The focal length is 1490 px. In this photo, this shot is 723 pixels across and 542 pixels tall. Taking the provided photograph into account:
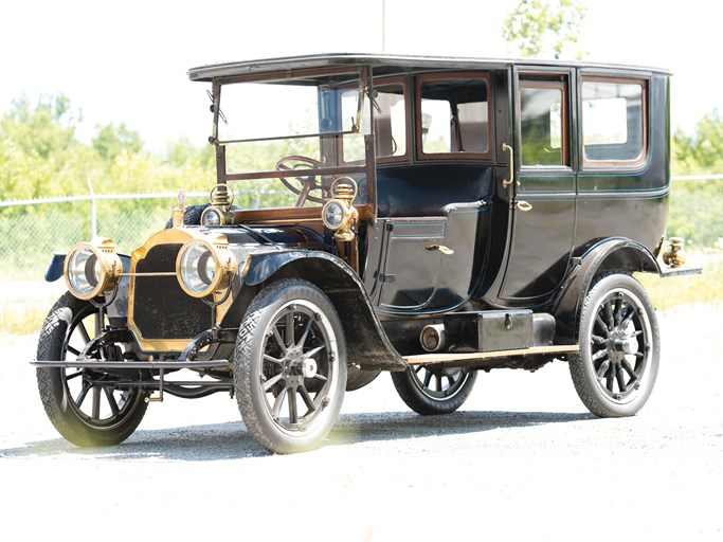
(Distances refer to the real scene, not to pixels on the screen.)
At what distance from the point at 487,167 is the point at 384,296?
4.16 feet

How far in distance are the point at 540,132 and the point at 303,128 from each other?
1704 millimetres

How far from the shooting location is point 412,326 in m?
9.77

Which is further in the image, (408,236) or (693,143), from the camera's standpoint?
(693,143)

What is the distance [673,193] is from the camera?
3288 cm

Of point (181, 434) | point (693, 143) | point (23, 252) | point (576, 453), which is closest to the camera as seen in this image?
point (576, 453)

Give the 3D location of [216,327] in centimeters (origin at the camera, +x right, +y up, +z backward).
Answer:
(-83, -32, -853)

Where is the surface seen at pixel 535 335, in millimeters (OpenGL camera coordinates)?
(1181, -436, -10164)

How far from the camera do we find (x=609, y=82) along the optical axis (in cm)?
1089

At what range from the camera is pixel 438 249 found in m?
9.68

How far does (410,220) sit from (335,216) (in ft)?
2.04

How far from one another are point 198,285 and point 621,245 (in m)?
3.51

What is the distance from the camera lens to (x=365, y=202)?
9.63m

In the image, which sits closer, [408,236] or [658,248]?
[408,236]

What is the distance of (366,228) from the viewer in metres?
9.37

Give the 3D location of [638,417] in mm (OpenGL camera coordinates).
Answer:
(1934, -1022, -10414)

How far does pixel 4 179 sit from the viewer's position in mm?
40281

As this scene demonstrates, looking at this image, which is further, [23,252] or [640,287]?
[23,252]

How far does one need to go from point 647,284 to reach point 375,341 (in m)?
12.7

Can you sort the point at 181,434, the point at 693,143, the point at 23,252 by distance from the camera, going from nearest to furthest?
the point at 181,434 < the point at 23,252 < the point at 693,143

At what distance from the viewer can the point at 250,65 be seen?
9562 millimetres

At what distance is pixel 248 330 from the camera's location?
27.0ft

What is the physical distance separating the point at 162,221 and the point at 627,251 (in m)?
20.1
